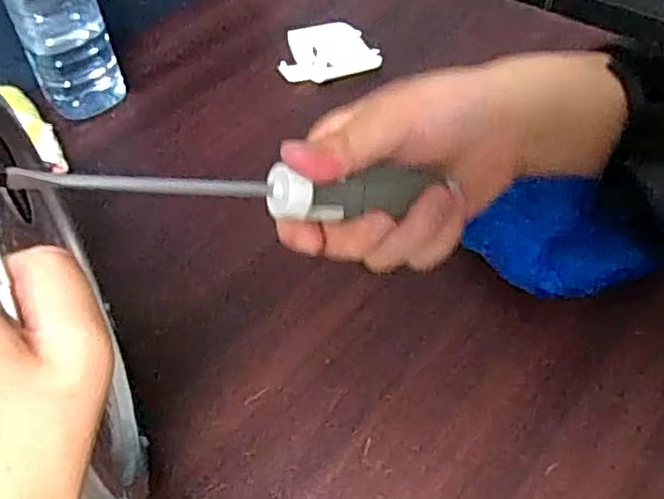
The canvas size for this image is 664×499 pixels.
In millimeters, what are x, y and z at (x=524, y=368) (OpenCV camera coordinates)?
(107, 66, 371)

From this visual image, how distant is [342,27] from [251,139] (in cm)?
13.8

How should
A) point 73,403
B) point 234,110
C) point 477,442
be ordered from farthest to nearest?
1. point 234,110
2. point 477,442
3. point 73,403

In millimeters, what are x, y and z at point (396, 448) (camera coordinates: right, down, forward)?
(34, 103, 347)

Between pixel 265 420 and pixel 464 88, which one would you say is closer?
pixel 464 88

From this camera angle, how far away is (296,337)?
15.48 inches

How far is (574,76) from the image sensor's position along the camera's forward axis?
12.03 inches

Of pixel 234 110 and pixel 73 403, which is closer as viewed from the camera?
pixel 73 403

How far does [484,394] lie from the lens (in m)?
0.363

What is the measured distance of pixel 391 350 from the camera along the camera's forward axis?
382 mm

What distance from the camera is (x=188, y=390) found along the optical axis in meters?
0.375

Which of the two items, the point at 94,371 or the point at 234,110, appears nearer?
the point at 94,371

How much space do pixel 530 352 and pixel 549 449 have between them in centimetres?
5.8

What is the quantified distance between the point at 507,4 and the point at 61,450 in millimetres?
562

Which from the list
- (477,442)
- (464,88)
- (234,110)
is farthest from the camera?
(234,110)

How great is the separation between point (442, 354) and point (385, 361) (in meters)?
0.032

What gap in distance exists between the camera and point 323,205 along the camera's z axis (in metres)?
0.259

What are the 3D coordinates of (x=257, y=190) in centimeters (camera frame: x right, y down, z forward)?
(-2.8, -2.2, 25.1)

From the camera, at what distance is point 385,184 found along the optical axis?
271 millimetres

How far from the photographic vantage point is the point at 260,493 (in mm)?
337

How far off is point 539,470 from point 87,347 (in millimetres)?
245

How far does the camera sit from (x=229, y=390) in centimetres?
37.5

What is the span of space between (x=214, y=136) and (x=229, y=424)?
0.870 feet
